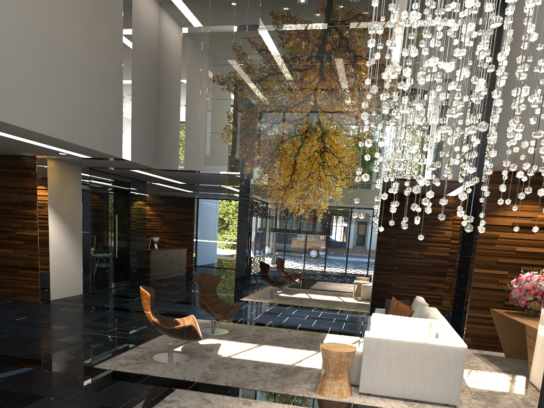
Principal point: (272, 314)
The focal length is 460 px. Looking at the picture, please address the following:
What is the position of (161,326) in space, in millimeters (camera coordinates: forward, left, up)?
(5524, 1329, -150)

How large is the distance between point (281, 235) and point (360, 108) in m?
2.75

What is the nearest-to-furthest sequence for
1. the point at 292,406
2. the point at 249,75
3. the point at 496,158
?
the point at 292,406, the point at 496,158, the point at 249,75

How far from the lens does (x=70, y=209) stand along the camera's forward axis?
9.75m

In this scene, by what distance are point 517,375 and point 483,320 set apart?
139 centimetres

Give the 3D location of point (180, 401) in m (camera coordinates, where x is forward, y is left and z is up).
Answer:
(4.47, 0.89, -0.85)

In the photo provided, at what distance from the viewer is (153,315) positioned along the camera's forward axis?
561 centimetres

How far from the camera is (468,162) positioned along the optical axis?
8.34ft

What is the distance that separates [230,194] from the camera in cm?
836

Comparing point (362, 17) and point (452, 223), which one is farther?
point (452, 223)

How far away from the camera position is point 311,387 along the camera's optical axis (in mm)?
5128

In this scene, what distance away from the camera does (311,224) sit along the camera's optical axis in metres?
8.13

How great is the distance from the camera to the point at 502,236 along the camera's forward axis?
23.2 feet

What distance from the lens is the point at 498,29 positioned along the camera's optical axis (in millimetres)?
7253

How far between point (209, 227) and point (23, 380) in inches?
584

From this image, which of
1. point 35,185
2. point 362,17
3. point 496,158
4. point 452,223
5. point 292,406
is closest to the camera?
point 292,406

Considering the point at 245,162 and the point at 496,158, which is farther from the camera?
the point at 245,162

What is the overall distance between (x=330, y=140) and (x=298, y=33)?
1827 millimetres

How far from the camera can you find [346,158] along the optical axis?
7.81 metres

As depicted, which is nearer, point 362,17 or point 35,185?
point 362,17

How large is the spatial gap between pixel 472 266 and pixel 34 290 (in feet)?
26.7

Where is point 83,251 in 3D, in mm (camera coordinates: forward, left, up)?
(10298, 4246, 1405)

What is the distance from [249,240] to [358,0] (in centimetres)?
447
